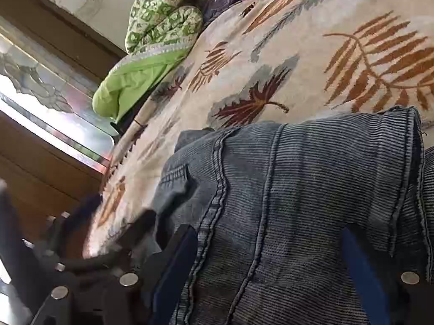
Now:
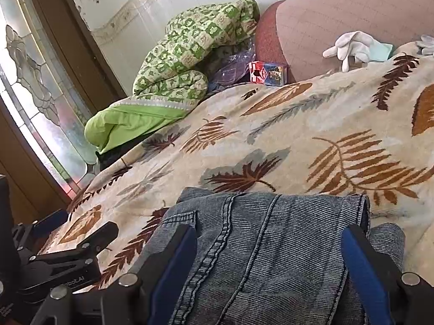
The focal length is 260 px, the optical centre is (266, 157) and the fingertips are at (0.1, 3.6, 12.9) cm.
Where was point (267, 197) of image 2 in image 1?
[266, 133]
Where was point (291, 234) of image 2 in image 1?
[310, 190]
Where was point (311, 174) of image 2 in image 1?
[329, 79]
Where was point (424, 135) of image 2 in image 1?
out of view
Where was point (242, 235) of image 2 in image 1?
[242, 196]
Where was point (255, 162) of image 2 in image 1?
[262, 81]
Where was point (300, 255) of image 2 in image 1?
[329, 219]
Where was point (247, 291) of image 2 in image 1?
[260, 280]
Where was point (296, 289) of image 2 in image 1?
[328, 271]
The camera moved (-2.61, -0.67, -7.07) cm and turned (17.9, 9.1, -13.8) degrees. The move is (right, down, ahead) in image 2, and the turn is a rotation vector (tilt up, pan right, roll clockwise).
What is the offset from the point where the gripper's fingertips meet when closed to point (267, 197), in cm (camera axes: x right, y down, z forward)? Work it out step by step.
Same point in image 1: (266, 133)
Lens distortion: small
With the camera's turn undone = (266, 133) rotated by (-17.9, -9.1, 13.8) degrees = (220, 210)
Shift in x = 220 - 267 = -47 px
Pixels from centre = 220 - 266 = -46 px
Depth = (focal length * move right - pixels from centre * move ahead) / shift = (260 * (-2.61) - (-46) * (-7.07)) / (-47) = (-678.6 - 325.22) / (-47) = -1003.82 / (-47) = 21.4 cm
Right of the camera = (x - centre x) * depth / focal length = (267 - 266) * 21.4 / 260 = 0.1 cm
Down from the camera = (y - centre y) * depth / focal length = (197 - 157) * 21.4 / 260 = 3.3 cm
Offset = (right, down, depth) - fingertips = (0.1, 3.3, 21.4) - (0.1, 3.6, 12.9) = (0.0, -0.3, 8.5) cm
Between the fingers? no
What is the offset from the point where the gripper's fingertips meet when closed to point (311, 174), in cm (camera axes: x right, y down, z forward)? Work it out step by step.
Same point in image 1: (329, 79)
Lens distortion: too large to triangulate
Depth by eye ≈ 31.2 cm
Right of the camera = (x - centre x) * depth / focal length = (311 - 266) * 31.2 / 260 = 5.4 cm
Down from the camera = (y - centre y) * depth / focal length = (174 - 157) * 31.2 / 260 = 2.0 cm
Offset = (right, down, depth) - fingertips = (5.4, 2.0, 31.2) - (0.1, 3.6, 12.9) = (5.3, -1.6, 18.3) cm
Between the fingers? no
